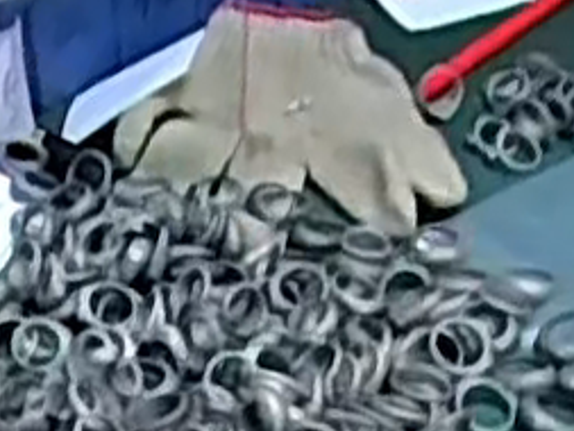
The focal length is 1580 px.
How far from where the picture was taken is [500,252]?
0.636m

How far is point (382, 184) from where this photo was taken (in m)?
0.677

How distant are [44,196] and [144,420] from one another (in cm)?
17.6

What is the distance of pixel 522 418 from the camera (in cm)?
55.9

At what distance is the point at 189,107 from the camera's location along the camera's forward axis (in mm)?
741

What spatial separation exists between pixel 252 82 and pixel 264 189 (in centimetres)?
12.7

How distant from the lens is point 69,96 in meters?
0.798

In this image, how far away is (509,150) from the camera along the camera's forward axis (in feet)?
2.322

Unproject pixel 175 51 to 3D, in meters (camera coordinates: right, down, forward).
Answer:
(-0.054, -0.080, 0.765)

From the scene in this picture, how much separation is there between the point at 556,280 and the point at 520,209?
2.01 inches

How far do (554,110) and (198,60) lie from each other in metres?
0.170

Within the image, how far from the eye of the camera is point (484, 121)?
0.726 meters

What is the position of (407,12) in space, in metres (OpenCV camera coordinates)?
(0.064, -0.109, 0.861)

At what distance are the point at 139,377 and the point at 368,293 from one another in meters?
0.101

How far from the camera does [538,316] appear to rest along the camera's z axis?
602 mm

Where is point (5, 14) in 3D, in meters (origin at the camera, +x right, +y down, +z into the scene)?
(-0.132, -0.095, 0.735)

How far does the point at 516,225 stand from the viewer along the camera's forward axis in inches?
25.78
